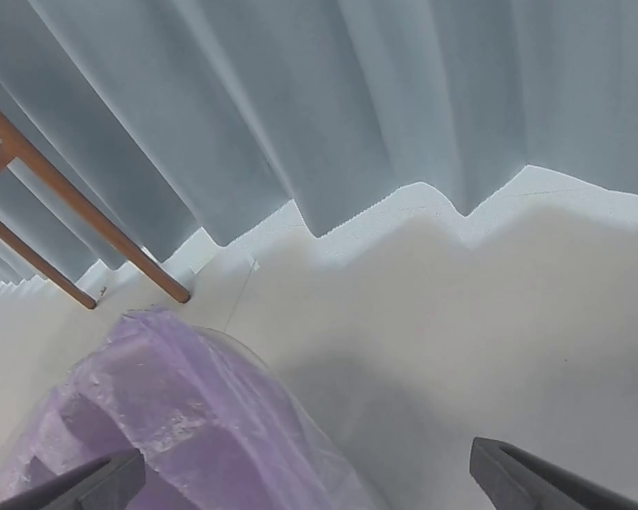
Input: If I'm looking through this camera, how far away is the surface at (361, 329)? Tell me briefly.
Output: Estimated at 43.5 cm.
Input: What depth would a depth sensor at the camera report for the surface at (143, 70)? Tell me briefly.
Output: The camera is 41.0 cm from the surface at (143, 70).
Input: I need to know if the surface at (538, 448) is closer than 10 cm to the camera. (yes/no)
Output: No
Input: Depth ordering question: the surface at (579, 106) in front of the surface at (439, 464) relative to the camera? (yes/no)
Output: No
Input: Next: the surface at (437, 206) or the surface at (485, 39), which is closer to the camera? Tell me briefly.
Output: The surface at (485, 39) is in front.
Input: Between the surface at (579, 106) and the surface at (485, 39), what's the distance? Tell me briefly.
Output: Best guess: 14.0 cm.
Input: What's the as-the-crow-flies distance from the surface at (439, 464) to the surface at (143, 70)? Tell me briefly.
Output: It comes to 56.5 cm.
